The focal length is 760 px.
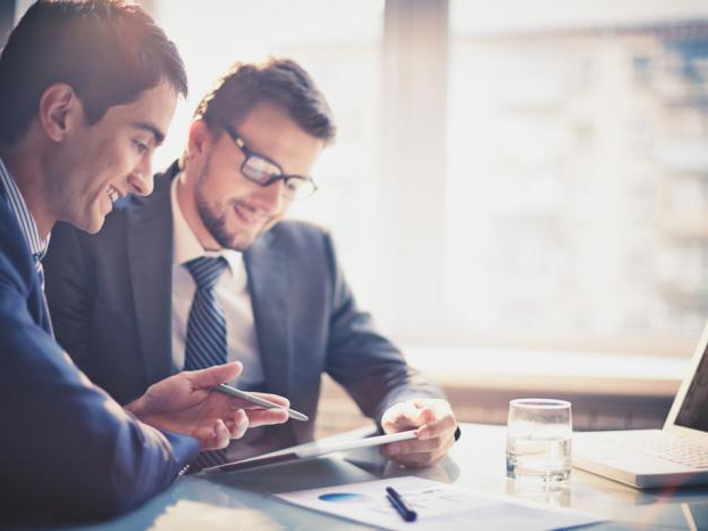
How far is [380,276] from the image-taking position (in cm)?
265

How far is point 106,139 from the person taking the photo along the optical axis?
1.20 meters

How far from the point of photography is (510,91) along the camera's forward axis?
2.61 meters

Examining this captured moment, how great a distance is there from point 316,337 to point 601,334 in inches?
46.8

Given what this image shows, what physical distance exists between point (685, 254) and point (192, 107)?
1652 millimetres

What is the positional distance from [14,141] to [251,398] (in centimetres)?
52

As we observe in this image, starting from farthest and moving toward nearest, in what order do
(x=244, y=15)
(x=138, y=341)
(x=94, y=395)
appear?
(x=244, y=15), (x=138, y=341), (x=94, y=395)

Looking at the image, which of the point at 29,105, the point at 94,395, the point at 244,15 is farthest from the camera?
the point at 244,15

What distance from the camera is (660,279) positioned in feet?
8.24

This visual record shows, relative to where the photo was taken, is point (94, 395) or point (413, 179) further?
point (413, 179)

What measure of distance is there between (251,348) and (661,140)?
1.58 metres

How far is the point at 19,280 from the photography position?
902 mm

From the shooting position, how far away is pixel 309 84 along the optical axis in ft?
6.11

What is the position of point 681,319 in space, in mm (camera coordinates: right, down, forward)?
(1096, 181, 2549)

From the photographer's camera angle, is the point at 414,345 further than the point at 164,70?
Yes

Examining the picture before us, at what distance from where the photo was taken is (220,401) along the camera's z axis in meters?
1.19

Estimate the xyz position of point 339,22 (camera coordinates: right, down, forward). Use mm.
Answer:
(-52, -848, 2632)

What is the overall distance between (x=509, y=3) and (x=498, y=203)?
2.25 feet

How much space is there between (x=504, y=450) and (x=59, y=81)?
0.95 metres

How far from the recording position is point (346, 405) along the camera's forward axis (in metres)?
2.36

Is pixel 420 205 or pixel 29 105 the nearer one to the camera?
pixel 29 105

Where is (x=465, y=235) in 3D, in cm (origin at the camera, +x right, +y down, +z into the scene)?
(39, -10, 262)

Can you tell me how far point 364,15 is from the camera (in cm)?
263
